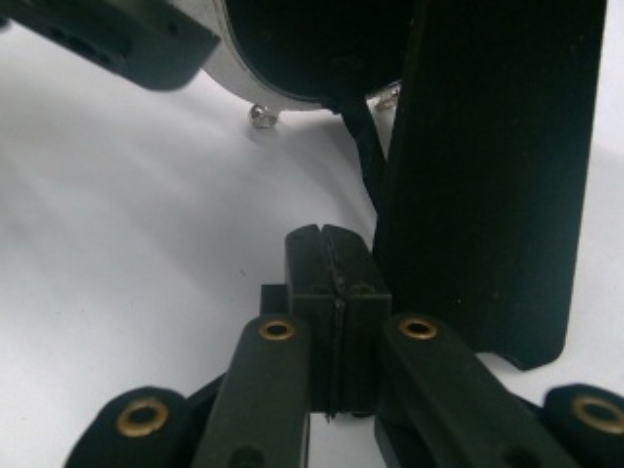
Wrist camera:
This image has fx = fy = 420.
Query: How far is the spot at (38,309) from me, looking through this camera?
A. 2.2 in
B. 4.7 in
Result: B
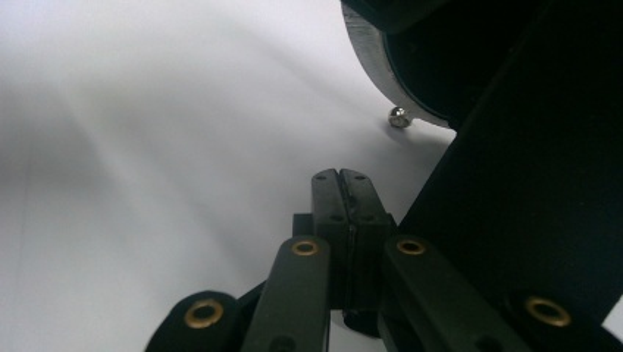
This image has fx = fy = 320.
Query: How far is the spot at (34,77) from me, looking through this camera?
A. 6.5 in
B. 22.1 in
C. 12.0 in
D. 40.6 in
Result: A
